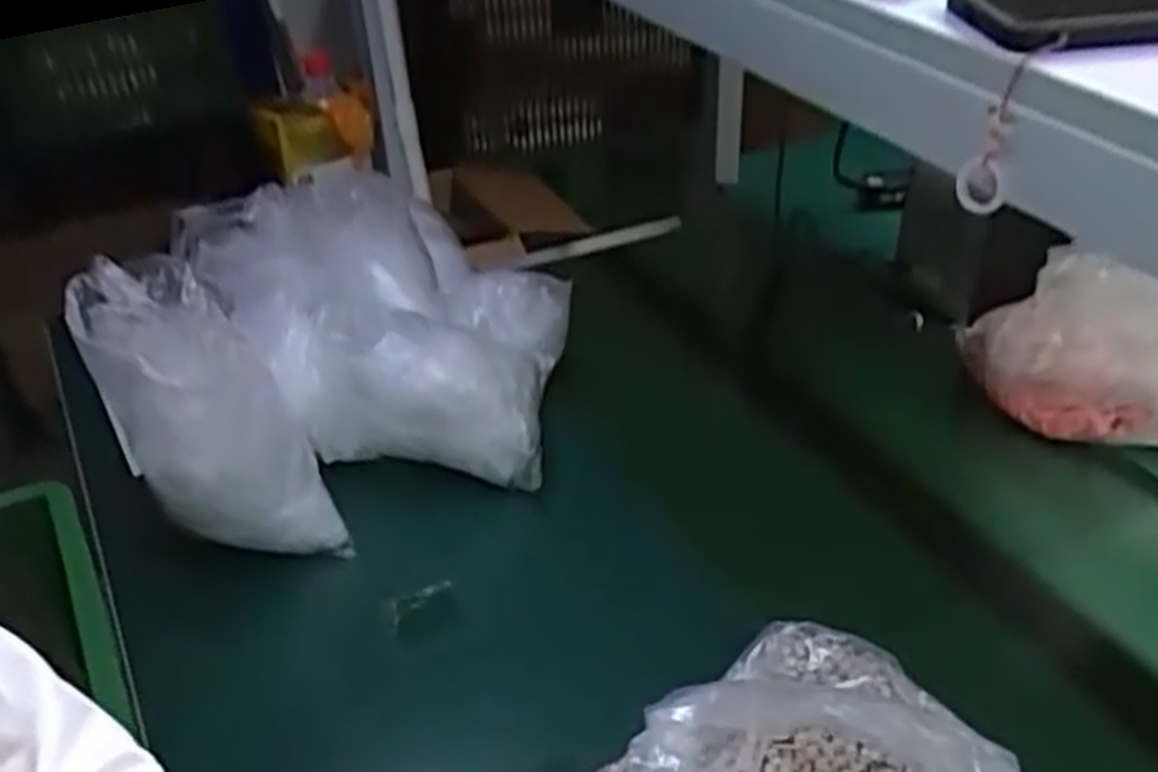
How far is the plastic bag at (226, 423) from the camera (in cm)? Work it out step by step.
Opposite edges: (107, 258), (278, 553)
True size: about 26.2 cm
Size in pixels = sqrt((278 - 107)^2 + (553 - 258)^2) = 341 px
Focal length: about 1040 px
Depth = focal length * true size / size in pixels = 1040 * 26.2 / 341 = 79.9 cm
